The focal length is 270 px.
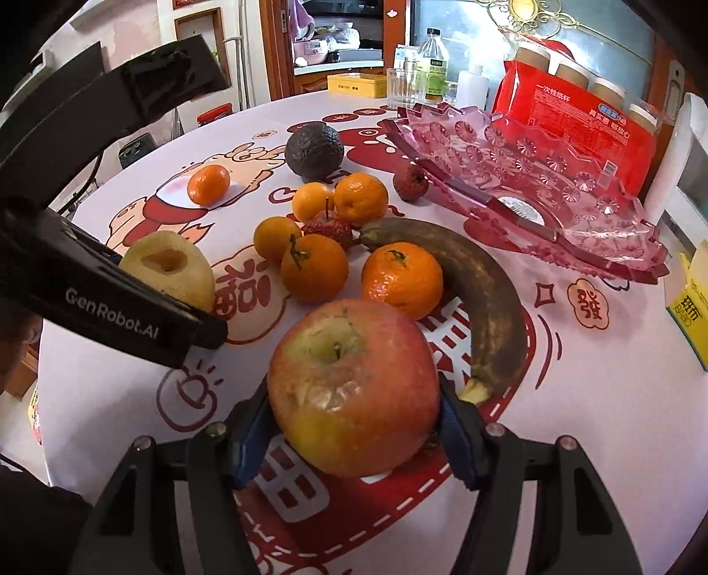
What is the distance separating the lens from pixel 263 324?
155 mm

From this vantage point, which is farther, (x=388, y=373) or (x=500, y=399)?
(x=500, y=399)

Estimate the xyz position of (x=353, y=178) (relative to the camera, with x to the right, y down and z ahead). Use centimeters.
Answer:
(-0.1, -9.1, 18.0)

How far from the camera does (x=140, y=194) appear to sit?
0.278 m

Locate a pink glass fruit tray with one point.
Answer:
(589, 208)

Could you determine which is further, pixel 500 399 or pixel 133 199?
pixel 133 199

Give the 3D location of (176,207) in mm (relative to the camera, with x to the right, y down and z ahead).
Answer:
(-200, -109, 241)

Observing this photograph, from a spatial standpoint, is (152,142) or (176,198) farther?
(152,142)

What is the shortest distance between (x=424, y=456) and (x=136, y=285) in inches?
5.46

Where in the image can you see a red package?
[575, 128]

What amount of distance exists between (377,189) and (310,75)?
1473 millimetres

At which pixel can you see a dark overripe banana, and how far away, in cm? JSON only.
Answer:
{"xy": [480, 288], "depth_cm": 13.4}

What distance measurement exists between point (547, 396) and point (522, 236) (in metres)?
0.094

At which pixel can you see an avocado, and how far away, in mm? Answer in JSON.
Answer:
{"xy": [314, 151], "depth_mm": 209}

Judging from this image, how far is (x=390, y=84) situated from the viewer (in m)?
0.397

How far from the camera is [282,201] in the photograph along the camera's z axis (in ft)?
0.747

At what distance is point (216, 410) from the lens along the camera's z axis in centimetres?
12.4

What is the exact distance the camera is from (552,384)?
127 millimetres

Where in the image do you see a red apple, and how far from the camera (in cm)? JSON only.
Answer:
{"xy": [352, 387], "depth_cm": 8.0}

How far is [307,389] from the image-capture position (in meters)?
0.081

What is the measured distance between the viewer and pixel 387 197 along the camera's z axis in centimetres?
18.4

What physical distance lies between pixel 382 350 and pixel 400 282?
0.165 feet

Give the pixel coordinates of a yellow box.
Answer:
(690, 305)
